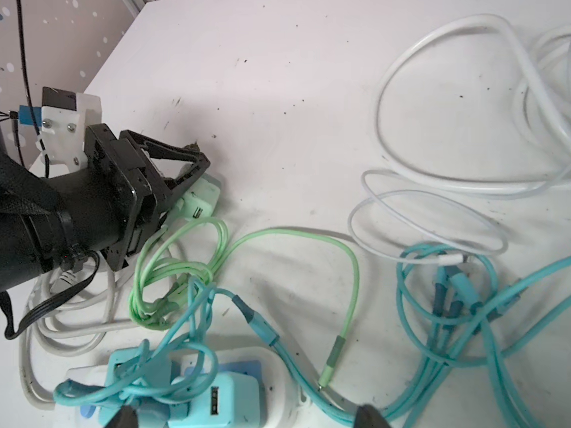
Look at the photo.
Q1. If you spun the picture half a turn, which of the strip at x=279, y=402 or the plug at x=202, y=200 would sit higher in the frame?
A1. the strip

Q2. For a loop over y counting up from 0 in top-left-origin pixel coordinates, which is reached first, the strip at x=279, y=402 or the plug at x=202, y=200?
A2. the plug

